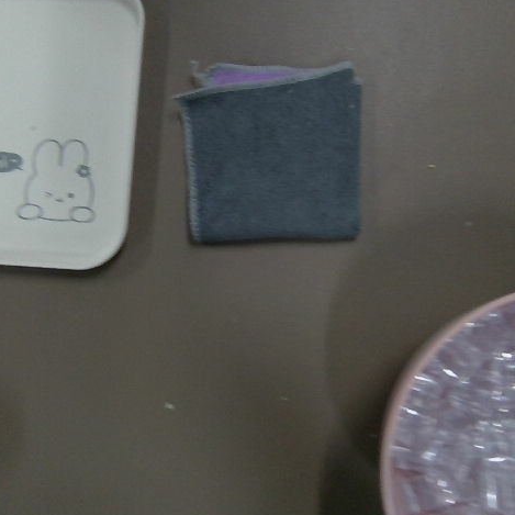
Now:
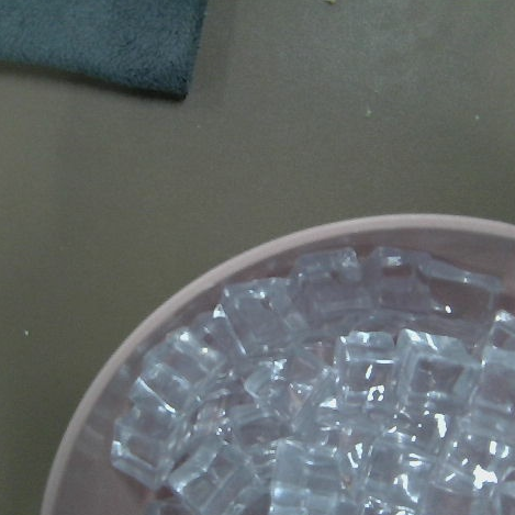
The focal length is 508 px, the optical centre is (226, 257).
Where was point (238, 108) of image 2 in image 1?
[391, 236]
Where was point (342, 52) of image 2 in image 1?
[445, 192]
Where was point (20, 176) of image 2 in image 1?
[266, 303]
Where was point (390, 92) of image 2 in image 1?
[480, 209]
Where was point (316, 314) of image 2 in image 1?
[490, 348]
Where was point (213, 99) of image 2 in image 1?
[374, 234]
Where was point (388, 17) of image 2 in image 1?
[467, 167]
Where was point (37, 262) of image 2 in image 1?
[285, 354]
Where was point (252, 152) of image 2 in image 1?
[405, 260]
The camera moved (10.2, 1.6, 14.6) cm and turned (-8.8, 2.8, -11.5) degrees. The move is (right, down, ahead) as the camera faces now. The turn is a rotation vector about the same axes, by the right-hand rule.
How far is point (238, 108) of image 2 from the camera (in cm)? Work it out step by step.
Match in image 1: (391, 236)
Lens distortion: small
Corrected for the turn = (391, 236) rotated by (8.8, -2.8, 11.5) degrees = (375, 189)
Parallax in x = 375 - 238 = 137 px
Pixels from centre = 375 - 226 = 149 px
Depth = (focal length · move right - pixels from centre · move ahead) / parallax = (508 · 10.2 - 149 · 14.6) / 137 = (5181.6 - 2175.4) / 137 = 3006.2 / 137 = 21.9 cm
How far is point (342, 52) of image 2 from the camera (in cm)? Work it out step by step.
Match in image 1: (445, 192)
Lens distortion: small
Corrected for the turn = (445, 192) rotated by (8.8, -2.8, 11.5) degrees = (438, 157)
Parallax in y = 157 - 52 = 105 px
Pixels from centre = 157 - 257 = -100 px
Depth = (focal length · move down - pixels from centre · move ahead) / parallax = (508 · 1.6 - (-100) · 14.6) / 105 = (812.8 - (-1460)) / 105 = 2272.8 / 105 = 21.6 cm
